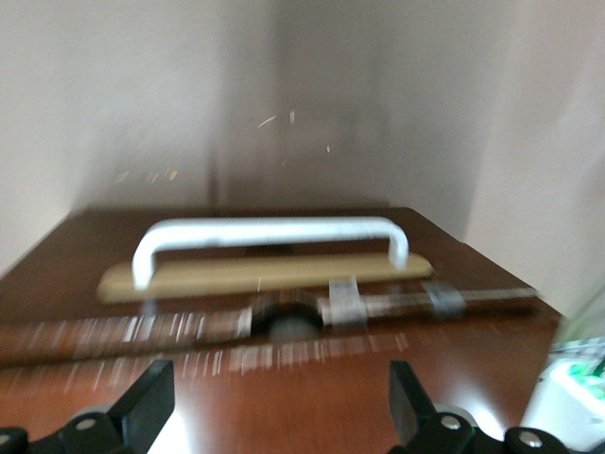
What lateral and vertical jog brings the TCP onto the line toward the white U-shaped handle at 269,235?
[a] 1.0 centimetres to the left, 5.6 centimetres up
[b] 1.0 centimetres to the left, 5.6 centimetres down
a
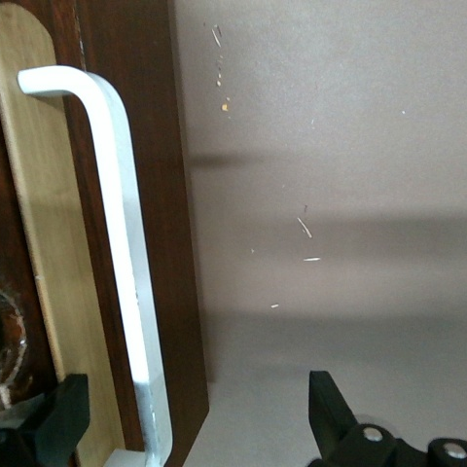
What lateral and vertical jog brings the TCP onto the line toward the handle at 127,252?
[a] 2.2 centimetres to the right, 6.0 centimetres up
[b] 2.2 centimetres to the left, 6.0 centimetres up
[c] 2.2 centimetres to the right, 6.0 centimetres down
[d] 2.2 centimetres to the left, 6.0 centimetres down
b
